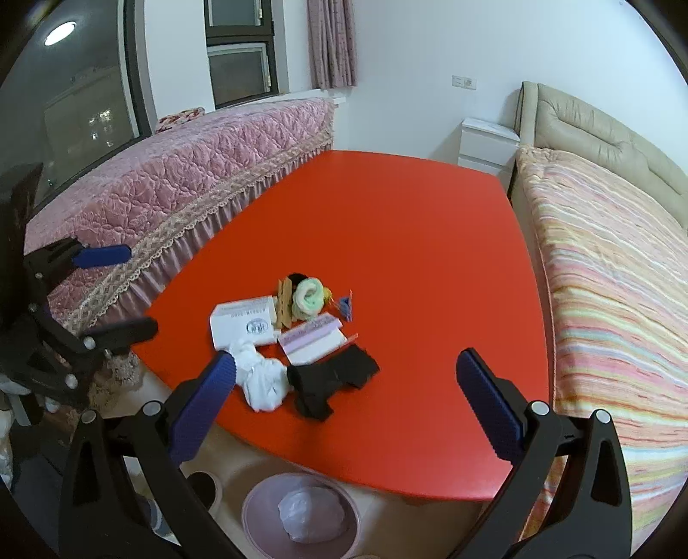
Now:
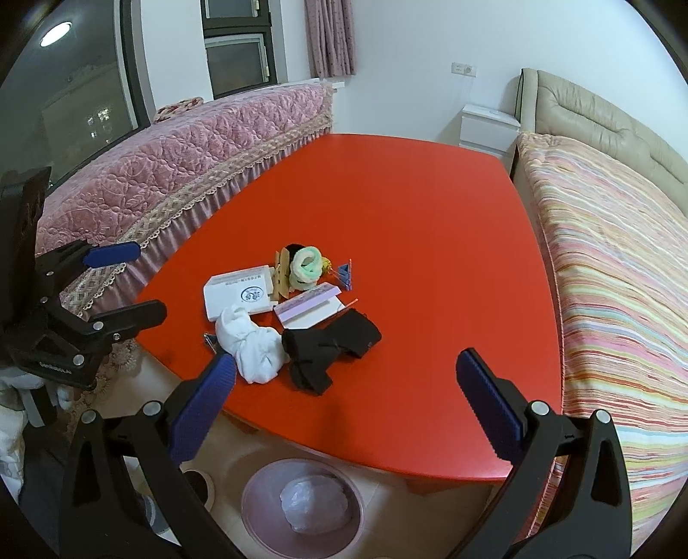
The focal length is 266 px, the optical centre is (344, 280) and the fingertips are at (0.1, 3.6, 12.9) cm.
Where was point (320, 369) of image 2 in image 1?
[321, 400]
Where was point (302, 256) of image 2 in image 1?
[304, 289]
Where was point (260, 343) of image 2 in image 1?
[266, 374]
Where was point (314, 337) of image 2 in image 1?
[317, 371]
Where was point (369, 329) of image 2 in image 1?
[368, 363]
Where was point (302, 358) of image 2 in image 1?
[306, 392]
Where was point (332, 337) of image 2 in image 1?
[333, 369]
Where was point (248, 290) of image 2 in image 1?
[253, 323]
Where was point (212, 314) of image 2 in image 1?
[218, 344]
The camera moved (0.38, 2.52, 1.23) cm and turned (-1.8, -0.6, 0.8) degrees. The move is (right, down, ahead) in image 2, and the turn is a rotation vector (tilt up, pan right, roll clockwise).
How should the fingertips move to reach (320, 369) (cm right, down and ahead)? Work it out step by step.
Same point in image 1: (321, 400)
Lens distortion: too large to triangulate
Depth by eye ≈ 19.3 cm
Right of the camera ≈ -1.8 cm
Down from the camera ≈ 6.8 cm
Offset = (right, down, depth) - fingertips = (-1.8, 6.8, 19.3) - (0.1, 3.6, 12.9) = (-1.9, 3.2, 6.4) cm
Would the fingertips close on that exact spot? no
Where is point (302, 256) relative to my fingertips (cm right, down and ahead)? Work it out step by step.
Same point in image 1: (304, 289)
Lens distortion: small
Corrected for the turn = (304, 289) rotated by (1.8, 0.6, -0.8) degrees = (307, 281)
Shift in y = 281 - 256 = 25 px
Pixels from centre = 281 - 280 = 1 px
Depth = (focal length * move down - pixels from centre * move ahead) / shift = (266 * 2.52 - 1 * 1.23) / 25 = (670.32 - 1.23) / 25 = 669.09 / 25 = 26.8 cm
Right of the camera = (x - centre x) * depth / focal length = (302 - 344) * 26.8 / 266 = -4.2 cm
Down from the camera = (y - centre y) * depth / focal length = (256 - 280) * 26.8 / 266 = -2.4 cm
Offset = (right, down, depth) - fingertips = (-4.2, -2.4, 26.8) - (0.1, 3.6, 12.9) = (-4.3, -6.0, 13.9) cm
Would the fingertips close on that exact spot? no
